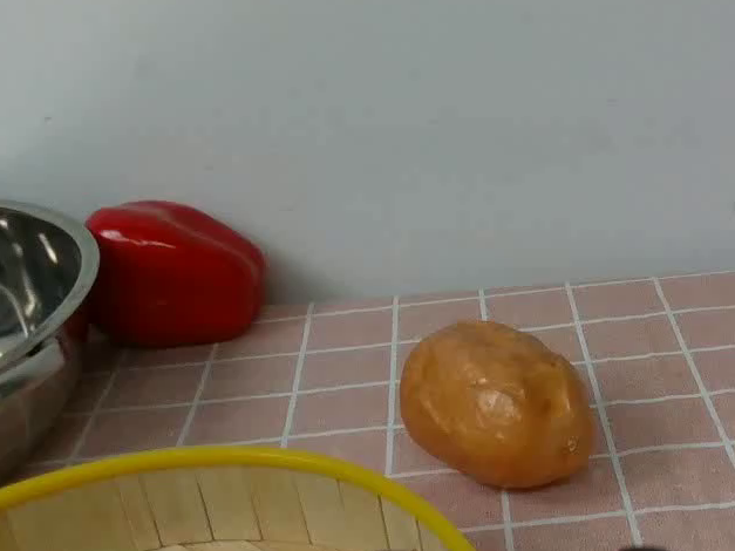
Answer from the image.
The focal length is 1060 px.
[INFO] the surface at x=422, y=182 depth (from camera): 58.5 cm.
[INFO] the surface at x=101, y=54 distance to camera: 57.2 cm.
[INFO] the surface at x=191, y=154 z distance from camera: 59.1 cm.
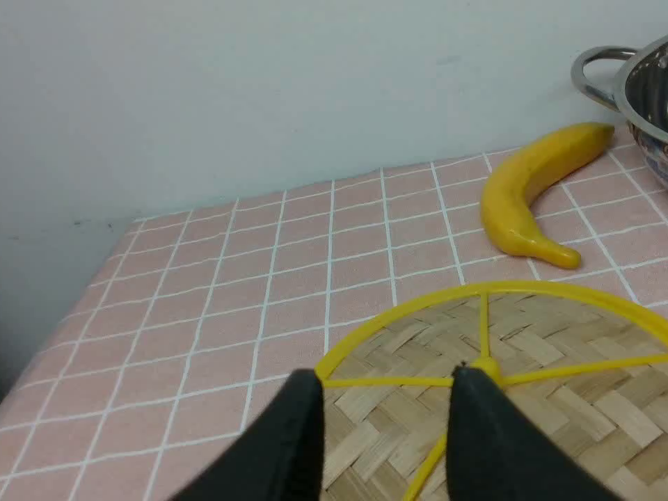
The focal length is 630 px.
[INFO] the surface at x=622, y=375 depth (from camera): 27.8 cm.
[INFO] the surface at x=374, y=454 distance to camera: 28.1 cm.
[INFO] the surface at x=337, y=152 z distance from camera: 57.5 cm.
